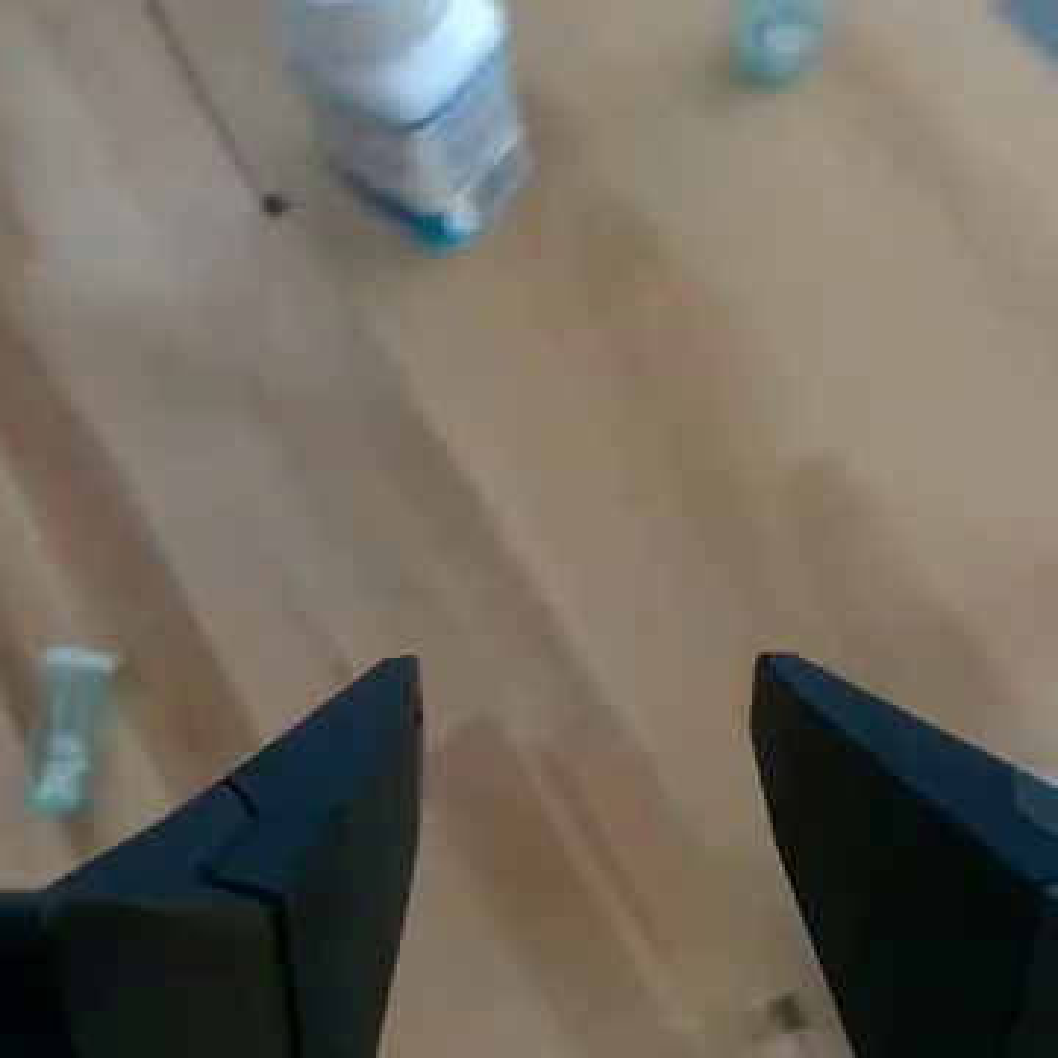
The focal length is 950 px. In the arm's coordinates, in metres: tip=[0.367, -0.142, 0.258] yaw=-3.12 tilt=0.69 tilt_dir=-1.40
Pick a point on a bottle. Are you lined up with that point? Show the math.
Bottle: at (398, 63)
Spot straight below the gripper: (626, 798)
Error right in the image ≈ -0.040 m
Error up in the image ≈ 0.139 m
Image right, in the arm's axes = (cos(yaw), sin(yaw)) = (cos(-3.12), sin(-3.12)) = (-1.000, -0.022)
Image up, in the arm's axes = (-sin(yaw), cos(yaw)) = (0.022, -1.000)
Move = error right × image right + error up × image up = -0.040 × (-1.000, -0.022) + 0.139 × (0.022, -1.000) = (0.043, -0.138) m
Goal = tip + move = (0.367, -0.142) + (0.043, -0.138) = (0.410, -0.280) m
Length of the move = √(0.043² + (-0.138)²) = 0.145 m
Lined up (within 0.02 m)? 0.145 ≥ 0.02, so no
